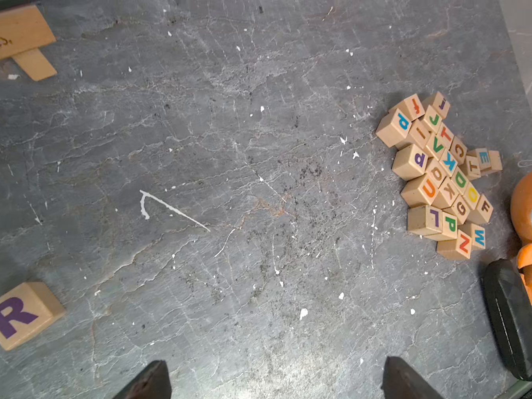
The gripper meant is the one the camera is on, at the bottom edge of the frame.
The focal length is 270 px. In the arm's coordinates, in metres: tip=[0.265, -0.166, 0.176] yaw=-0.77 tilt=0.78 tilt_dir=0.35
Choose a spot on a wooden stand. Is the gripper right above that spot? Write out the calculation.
Wooden stand: pixel (12, 40)
Spot straight below the gripper: (205, 324)
Gap right in the image: about -0.143 m
Gap up in the image: about 0.179 m
Image right, in the arm's axes = (cos(yaw), sin(yaw)) = (cos(-0.77), sin(-0.77)) = (0.718, -0.696)
Image up, in the arm's axes = (-sin(yaw), cos(yaw)) = (0.696, 0.718)
Move = gap right * image right + gap up * image up = -0.143 * (0.718, -0.696) + 0.179 * (0.696, 0.718) = (0.022, 0.228) m
New position = tip + move = (0.265, -0.166) + (0.022, 0.228) = (0.287, 0.062) m
Length of the move = sqrt(0.022^2 + 0.228^2) = 0.229 m
Lined up (within 0.02 m)? 0.229 >= 0.02, so no
